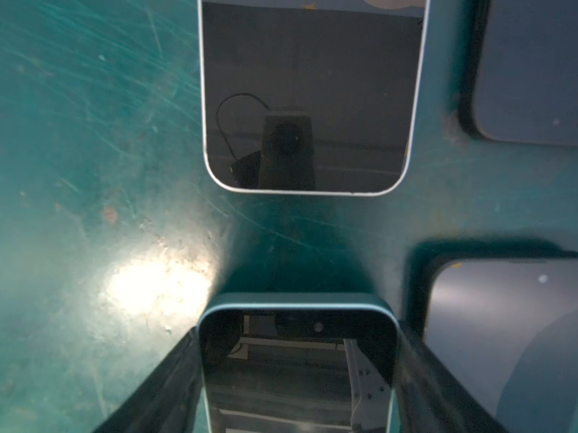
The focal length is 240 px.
<question>Please tell me the depth of the silver phone at pixel x=311, y=94 as seen from the camera.</question>
<answer>83mm</answer>
<question>Camera distance of the surface at x=474, y=243?</question>
<answer>101mm</answer>
<question>What is the distance between the camera and the surface at x=380, y=240?</question>
<answer>99mm</answer>
<question>How far is it from the green bench at pixel x=54, y=188 over to the silver phone at pixel x=311, y=94?</question>
<answer>101mm</answer>
<question>What's the distance from my viewpoint to the green bench at pixel x=54, y=188?</question>
<answer>91mm</answer>
<question>Distance of the surface at x=438, y=35 relative to the surface at x=474, y=243?</question>
<answer>76mm</answer>
<question>camera to the surface at x=513, y=225 distance pls</question>
<answer>99mm</answer>
<question>Between the surface at x=380, y=240 and the surface at x=239, y=127, what's the distance?</question>
<answer>68mm</answer>
